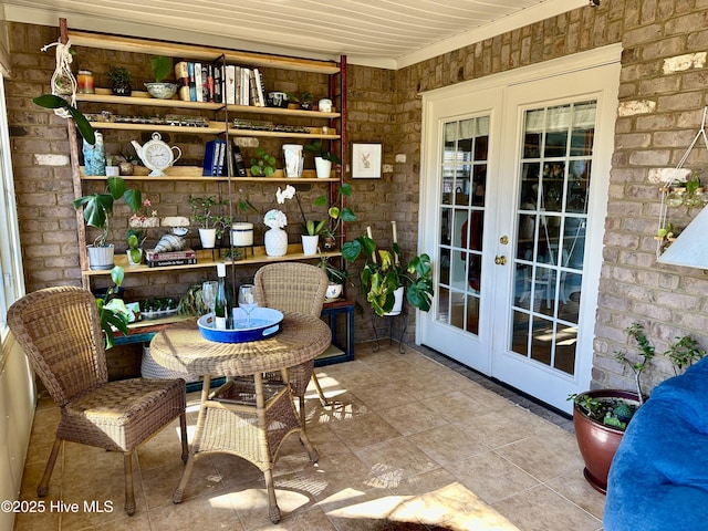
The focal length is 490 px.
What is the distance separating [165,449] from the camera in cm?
281

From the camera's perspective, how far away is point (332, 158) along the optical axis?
401 centimetres

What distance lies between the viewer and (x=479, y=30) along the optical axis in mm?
3490

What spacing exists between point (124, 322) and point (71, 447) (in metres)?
0.78

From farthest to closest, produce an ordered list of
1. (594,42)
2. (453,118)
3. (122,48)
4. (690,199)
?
(453,118), (122,48), (594,42), (690,199)

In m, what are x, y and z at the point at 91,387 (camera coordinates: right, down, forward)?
(-1.32, 0.62, 2.47)

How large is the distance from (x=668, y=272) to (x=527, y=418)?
1.27 metres

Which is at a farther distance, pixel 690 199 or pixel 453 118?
pixel 453 118

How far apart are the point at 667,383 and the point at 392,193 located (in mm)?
3142

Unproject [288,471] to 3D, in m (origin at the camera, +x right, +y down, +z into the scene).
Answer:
(-0.35, 1.09, 2.59)

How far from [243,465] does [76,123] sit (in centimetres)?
228

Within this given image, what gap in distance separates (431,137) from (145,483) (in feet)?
10.7

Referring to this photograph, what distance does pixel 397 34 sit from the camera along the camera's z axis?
3.65 metres

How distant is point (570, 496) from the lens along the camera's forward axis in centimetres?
239

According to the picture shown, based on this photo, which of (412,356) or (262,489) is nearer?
(262,489)

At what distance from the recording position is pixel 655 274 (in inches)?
100.0

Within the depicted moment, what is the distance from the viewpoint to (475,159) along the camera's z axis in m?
3.83

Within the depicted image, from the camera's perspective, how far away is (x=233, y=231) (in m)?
3.76

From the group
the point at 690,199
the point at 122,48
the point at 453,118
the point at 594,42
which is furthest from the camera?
the point at 453,118

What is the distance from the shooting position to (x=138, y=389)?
7.97 feet

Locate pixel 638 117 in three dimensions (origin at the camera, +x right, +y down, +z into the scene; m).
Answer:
(1.49, -0.77, 2.57)

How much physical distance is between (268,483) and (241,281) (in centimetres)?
205

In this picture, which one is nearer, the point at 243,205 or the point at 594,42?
the point at 594,42
